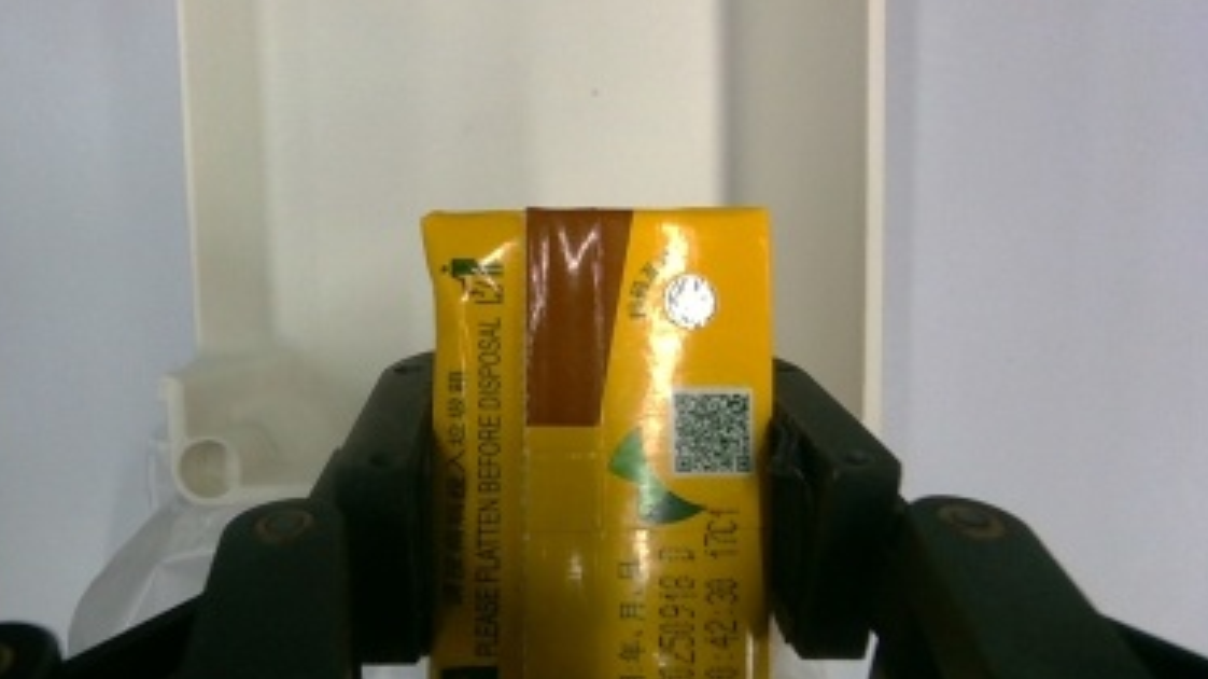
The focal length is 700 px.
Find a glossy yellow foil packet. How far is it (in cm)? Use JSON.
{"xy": [602, 308], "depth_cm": 8.3}
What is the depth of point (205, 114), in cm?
23.7
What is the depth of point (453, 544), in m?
0.085
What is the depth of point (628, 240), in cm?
8.3
